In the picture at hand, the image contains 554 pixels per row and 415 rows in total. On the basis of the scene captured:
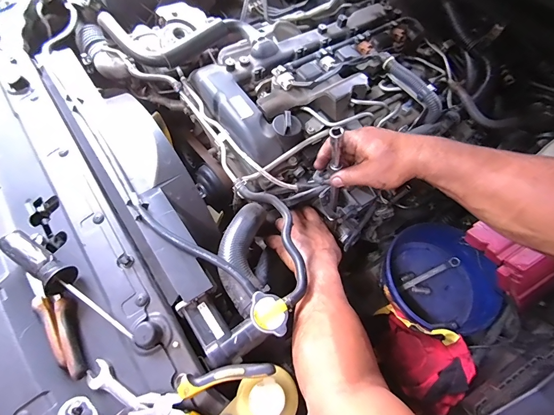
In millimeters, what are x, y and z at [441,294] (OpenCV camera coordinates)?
(318, 168, 640)

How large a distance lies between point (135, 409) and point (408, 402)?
391 millimetres

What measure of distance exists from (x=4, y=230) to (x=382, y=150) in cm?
56.8

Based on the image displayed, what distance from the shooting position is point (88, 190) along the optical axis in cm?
51.7

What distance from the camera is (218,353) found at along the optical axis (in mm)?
403

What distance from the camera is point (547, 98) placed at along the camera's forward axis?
1.908 feet

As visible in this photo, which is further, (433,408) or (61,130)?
(61,130)

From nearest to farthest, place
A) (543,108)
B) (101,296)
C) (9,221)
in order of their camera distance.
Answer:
(101,296) < (9,221) < (543,108)

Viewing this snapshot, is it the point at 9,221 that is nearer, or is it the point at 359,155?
the point at 359,155

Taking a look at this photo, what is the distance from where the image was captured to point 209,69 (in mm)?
600

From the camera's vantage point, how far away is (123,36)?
60.0 cm

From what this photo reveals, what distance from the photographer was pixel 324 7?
0.946m

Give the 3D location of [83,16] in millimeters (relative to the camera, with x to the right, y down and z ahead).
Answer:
(-441, -437, 759)

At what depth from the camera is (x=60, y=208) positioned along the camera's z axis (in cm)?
51.4

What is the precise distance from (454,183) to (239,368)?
32.8 cm

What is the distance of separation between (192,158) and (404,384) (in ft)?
2.246

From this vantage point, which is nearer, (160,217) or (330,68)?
(160,217)

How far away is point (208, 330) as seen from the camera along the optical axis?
418mm

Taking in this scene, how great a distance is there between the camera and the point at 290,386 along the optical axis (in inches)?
15.50

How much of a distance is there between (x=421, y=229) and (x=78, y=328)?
23.63 inches

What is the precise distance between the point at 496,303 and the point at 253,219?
0.455 m

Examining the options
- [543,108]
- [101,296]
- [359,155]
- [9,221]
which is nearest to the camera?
[359,155]

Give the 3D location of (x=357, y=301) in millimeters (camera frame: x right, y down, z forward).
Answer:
(154, 181, 634)
